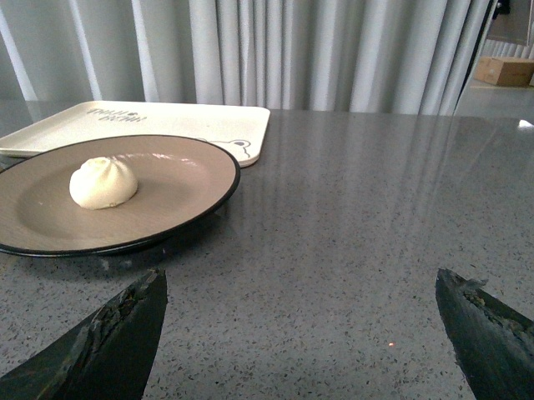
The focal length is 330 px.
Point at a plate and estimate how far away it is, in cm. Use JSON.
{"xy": [234, 128], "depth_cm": 57.7}
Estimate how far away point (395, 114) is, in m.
0.694
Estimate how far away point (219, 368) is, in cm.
19.6
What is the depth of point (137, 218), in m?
0.289
